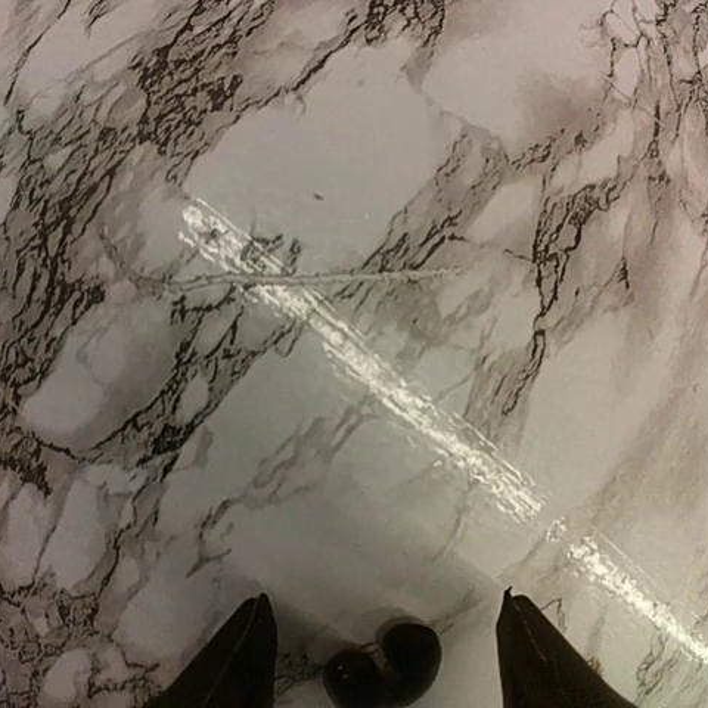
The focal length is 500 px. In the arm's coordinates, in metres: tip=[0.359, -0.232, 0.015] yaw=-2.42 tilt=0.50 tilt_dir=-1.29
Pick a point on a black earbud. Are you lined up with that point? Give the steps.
Black earbud: at (354, 682)
Where the gripper would land: (379, 607)
Error right in the picture ~ -0.007 m
Error up in the picture ~ -0.015 m
Picture right, in the arm's axes = (cos(yaw), sin(yaw)) = (cos(-2.42), sin(-2.42)) = (-0.751, -0.661)
Picture up, in the arm's axes = (-sin(yaw), cos(yaw)) = (0.661, -0.751)
Move = error right * picture right + error up * picture up = -0.007 * (-0.751, -0.661) + (-0.015) * (0.661, -0.751) = (-0.005, 0.016) m
Target = tip + move = (0.359, -0.232) + (-0.005, 0.016) = (0.354, -0.216) m
Distance to move = sqrt((-0.005)**2 + 0.016**2) = 0.017 m
Lined up (within 0.02 m)? 0.017 < 0.02, so yes
